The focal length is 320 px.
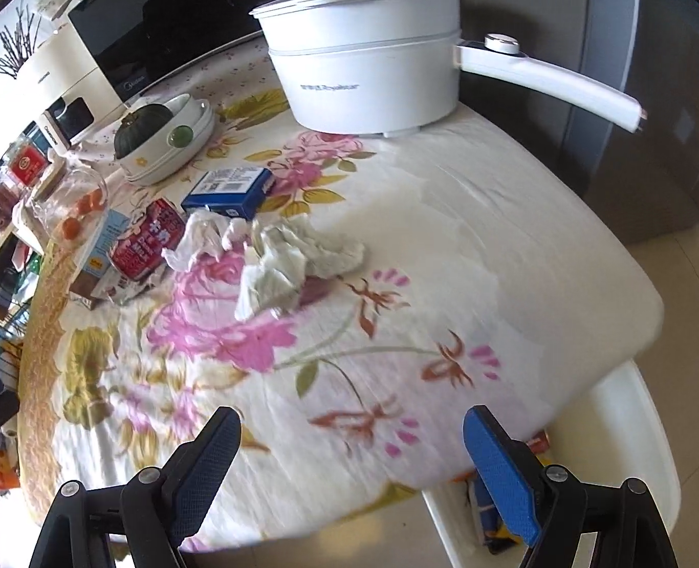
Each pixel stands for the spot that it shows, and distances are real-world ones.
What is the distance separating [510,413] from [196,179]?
417 millimetres

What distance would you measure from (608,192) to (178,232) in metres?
0.556

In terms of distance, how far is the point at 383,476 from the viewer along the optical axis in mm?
155

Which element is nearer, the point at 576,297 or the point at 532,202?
the point at 576,297

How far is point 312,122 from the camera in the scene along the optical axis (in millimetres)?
330

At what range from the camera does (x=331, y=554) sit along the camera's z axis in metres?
0.355

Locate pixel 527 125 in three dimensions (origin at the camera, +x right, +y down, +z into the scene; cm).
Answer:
(28.2, -26.6, 40.4)

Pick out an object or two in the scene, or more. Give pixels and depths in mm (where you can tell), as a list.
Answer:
- tissues (295, 257): 197 mm
- white bin (628, 426)

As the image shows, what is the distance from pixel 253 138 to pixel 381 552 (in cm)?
63.0

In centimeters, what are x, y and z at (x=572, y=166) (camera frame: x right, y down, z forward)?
(30.9, -17.8, 34.1)

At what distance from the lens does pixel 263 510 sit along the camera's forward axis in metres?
0.154

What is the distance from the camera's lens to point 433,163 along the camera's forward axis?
29.2 cm

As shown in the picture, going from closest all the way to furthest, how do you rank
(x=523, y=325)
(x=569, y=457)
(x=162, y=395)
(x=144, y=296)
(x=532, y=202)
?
(x=523, y=325), (x=162, y=395), (x=532, y=202), (x=144, y=296), (x=569, y=457)

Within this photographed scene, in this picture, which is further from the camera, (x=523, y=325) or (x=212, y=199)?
(x=212, y=199)

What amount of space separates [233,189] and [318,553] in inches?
20.56

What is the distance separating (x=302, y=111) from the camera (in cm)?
32.7

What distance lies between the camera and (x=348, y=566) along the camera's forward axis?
34.0 centimetres

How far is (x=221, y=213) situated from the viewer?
0.291 meters
